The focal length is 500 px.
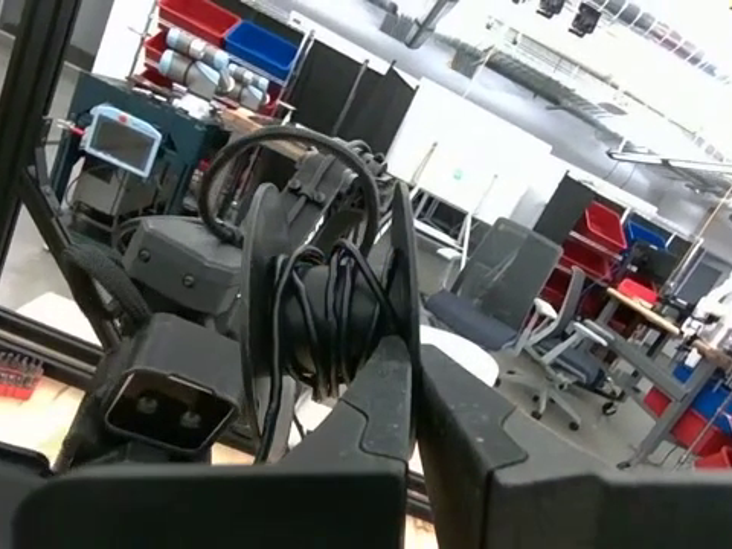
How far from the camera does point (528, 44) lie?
465.6cm

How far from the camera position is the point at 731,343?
283.3 cm

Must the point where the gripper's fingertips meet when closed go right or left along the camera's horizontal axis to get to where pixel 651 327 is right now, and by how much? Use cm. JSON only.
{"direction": "right", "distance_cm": 209.4}

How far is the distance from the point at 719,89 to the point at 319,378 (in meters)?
5.337

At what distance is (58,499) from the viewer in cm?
3.4

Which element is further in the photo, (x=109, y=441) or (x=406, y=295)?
(x=109, y=441)

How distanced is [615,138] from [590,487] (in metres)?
5.705

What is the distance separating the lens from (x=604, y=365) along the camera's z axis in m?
3.740

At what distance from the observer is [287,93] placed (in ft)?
13.414

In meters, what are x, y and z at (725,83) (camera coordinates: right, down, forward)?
(3.028, -1.614, 4.134)

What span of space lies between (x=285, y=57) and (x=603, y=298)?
10.227 feet

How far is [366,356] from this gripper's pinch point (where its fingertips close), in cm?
1.2

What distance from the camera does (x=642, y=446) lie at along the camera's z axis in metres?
3.072

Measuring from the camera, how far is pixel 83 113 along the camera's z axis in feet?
7.098

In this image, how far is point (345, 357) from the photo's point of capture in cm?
11.7

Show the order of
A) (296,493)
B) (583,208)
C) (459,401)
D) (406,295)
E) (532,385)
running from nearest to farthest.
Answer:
(296,493)
(459,401)
(406,295)
(532,385)
(583,208)

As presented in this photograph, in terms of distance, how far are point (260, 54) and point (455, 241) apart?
2436mm

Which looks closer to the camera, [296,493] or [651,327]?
[296,493]

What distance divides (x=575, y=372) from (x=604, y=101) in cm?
269.6

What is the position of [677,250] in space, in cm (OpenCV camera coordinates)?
(293.1, -22.1, 461.1)

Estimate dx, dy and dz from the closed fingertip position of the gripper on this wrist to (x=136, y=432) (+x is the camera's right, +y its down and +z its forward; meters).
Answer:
(-0.107, 0.048, 0.098)

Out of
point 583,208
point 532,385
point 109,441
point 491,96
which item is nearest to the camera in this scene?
point 109,441

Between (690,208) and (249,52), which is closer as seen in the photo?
(249,52)

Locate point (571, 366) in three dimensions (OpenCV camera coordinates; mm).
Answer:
(1431, 645, 3434)

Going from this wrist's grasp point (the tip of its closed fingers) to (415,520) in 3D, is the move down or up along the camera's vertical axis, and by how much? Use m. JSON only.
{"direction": "down", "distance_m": 0.315}

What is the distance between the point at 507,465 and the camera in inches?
2.29

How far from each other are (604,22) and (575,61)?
1.251 ft
